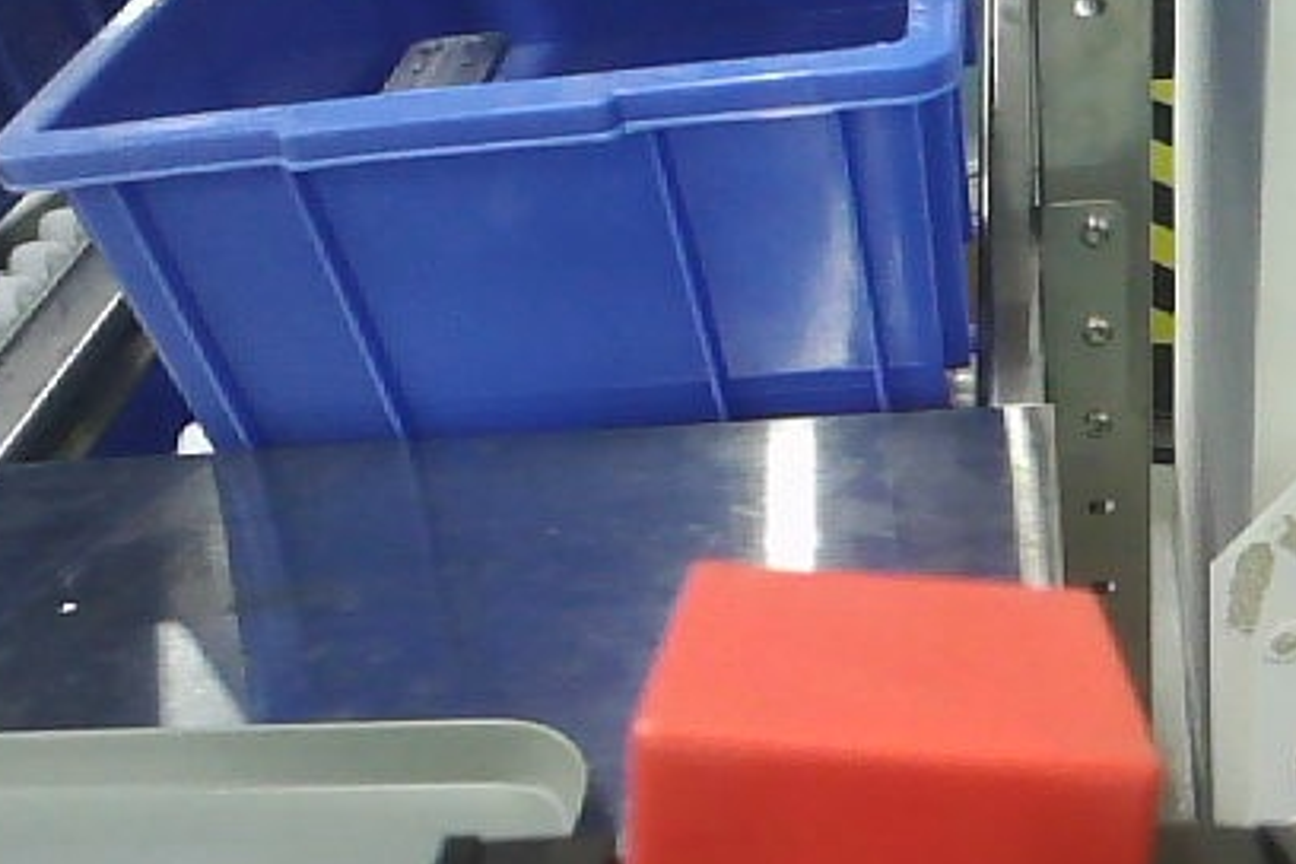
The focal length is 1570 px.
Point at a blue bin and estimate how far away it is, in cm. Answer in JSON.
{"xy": [694, 208], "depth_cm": 56.6}
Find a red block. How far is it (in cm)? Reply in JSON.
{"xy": [891, 821], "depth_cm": 9.8}
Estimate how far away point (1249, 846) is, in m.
0.113
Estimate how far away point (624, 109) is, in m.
0.532
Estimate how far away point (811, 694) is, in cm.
10.3
